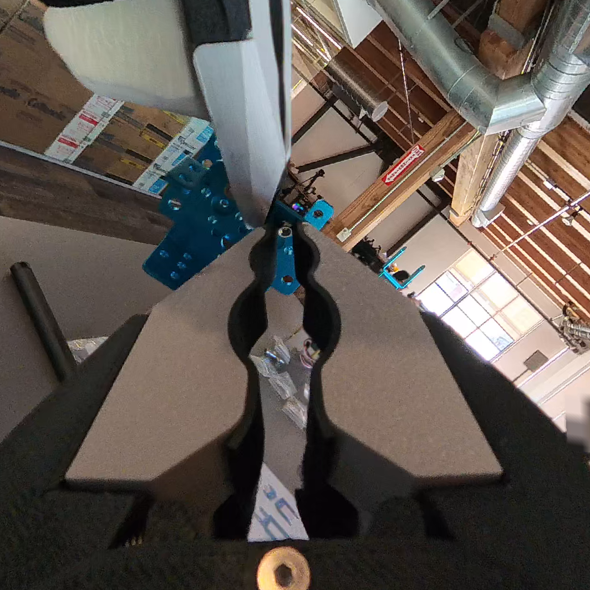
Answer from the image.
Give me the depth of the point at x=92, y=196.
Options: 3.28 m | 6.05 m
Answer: 3.28 m
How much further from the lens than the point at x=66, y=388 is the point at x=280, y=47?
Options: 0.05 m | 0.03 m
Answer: 0.05 m
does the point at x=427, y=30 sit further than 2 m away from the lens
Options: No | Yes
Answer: Yes
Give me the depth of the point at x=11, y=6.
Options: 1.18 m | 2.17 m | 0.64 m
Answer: 2.17 m
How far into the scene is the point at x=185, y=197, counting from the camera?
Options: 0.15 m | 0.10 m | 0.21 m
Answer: 0.15 m
